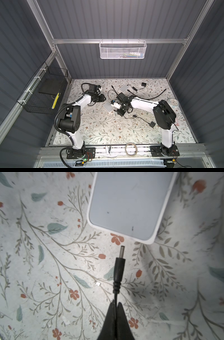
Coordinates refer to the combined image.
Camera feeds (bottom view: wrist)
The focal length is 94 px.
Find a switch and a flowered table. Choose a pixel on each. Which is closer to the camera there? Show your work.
Switch: pixel (130, 202), depth ≈ 8.6 cm
Flowered table: pixel (44, 259), depth ≈ 13.5 cm
Compare the depths: 8.6 < 13.5
Closer to the camera: switch
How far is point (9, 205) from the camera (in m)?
0.136
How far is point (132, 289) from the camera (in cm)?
11.7
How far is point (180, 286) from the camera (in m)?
0.106
